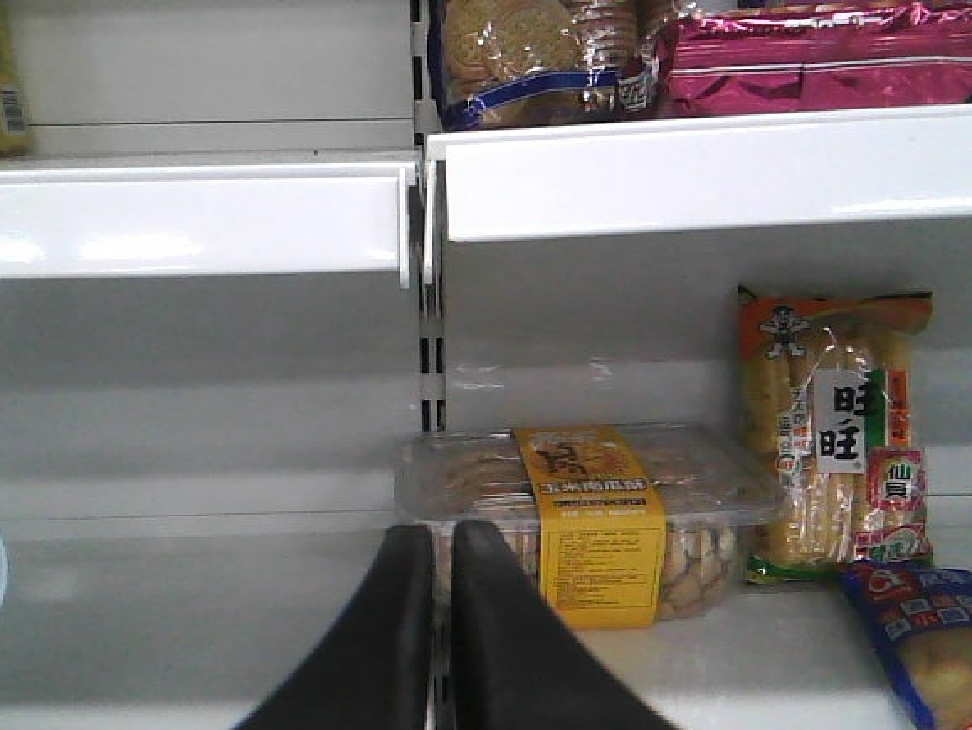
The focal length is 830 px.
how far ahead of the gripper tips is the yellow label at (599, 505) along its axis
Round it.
13 inches

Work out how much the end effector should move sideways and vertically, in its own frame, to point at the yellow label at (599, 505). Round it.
right: 4 inches, then down: 7 inches

